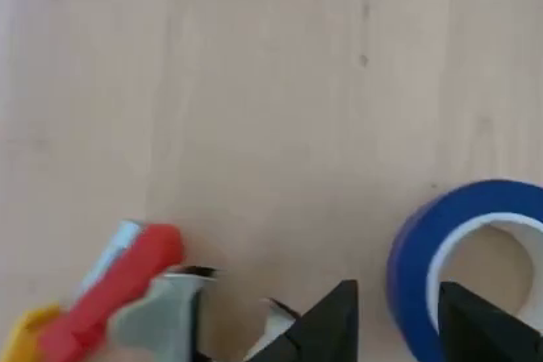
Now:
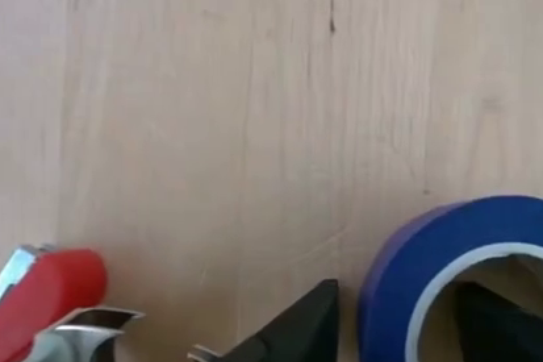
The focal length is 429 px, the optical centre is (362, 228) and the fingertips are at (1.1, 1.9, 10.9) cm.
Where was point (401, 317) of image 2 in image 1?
[420, 273]
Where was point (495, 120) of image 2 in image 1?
[487, 133]
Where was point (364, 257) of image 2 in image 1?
[390, 230]
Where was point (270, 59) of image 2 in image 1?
[317, 83]
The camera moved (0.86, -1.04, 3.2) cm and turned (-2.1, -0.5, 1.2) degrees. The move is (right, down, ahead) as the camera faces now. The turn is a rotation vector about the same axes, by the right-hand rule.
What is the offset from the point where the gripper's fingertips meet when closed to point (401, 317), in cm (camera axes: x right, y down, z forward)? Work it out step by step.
In image 1: (420, 273)
Lens distortion: small
Corrected for the turn = (420, 273) rotated by (2.1, 0.5, -1.2) degrees = (424, 256)
Disparity in y = 256 - 317 = -61 px
Pixels from centre = 256 - 228 = 28 px
Depth = (focal length · move down - pixels from centre · move ahead) / disparity = (429 · (-1.04) - 28 · 3.2) / (-61) = (-446.16 - 89.6) / (-61) = -535.76 / (-61) = 8.8 cm
Right of the camera = (x - centre x) · depth / focal length = (401 - 362) · 8.8 / 429 = 0.8 cm
Down from the camera = (y - centre y) · depth / focal length = (317 - 228) · 8.8 / 429 = 1.8 cm
From the fingertips = (right, down, depth) - fingertips = (0.8, 1.8, 8.8) - (1.1, 1.9, 10.9) = (-0.3, -0.1, -2.1) cm
Between the fingers? yes
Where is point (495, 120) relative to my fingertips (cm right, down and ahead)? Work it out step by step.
In image 1: (487, 133)
Lens distortion: small
Corrected for the turn = (487, 133) rotated by (2.1, 0.5, -1.2) degrees = (490, 113)
Disparity in y = 113 - 120 = -7 px, too small to triangulate
Depth ≈ 10.8 cm
Right of the camera = (x - centre x) · depth / focal length = (495 - 362) · 10.8 / 429 = 3.3 cm
Down from the camera = (y - centre y) · depth / focal length = (120 - 228) · 10.8 / 429 = -2.7 cm
From the fingertips = (right, down, depth) - fingertips = (3.3, -2.7, 10.8) - (1.1, 1.9, 10.9) = (2.2, -4.6, -0.1) cm
Between the fingers? no
